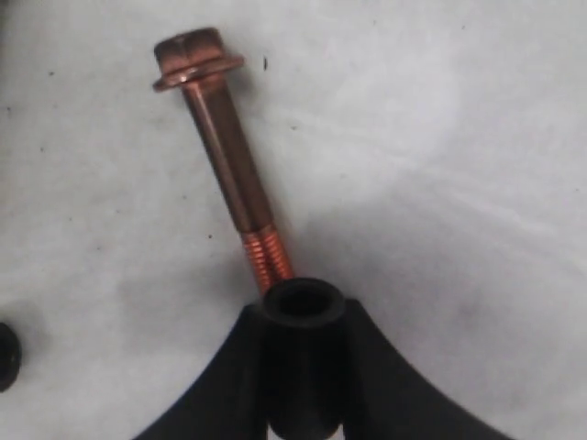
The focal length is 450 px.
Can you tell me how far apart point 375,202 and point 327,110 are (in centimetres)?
2.6

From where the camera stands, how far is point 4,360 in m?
0.11

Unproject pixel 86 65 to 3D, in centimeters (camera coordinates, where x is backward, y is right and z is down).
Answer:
(-10.3, -4.8, -3.1)

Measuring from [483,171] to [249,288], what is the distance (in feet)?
0.22

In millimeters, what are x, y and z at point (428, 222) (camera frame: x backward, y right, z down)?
(-116, 34, 6)

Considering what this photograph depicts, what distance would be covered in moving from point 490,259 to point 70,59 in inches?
4.50

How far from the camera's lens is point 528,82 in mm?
111

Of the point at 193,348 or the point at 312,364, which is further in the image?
the point at 193,348

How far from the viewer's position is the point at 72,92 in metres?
0.10

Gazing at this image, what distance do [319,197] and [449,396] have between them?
2.69 inches

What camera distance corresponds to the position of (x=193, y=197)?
4.42 inches

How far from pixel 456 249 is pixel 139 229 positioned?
8.2 cm

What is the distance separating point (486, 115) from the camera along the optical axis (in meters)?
0.11

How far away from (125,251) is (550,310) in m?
0.11

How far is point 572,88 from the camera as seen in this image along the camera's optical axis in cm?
11.1

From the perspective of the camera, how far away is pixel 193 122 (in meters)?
0.11

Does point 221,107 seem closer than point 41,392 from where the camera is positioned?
Yes

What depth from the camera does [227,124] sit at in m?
0.10

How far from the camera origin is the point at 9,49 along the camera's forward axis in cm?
10.2

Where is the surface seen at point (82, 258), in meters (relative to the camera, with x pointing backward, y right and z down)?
(-0.116, -0.055, 0.015)
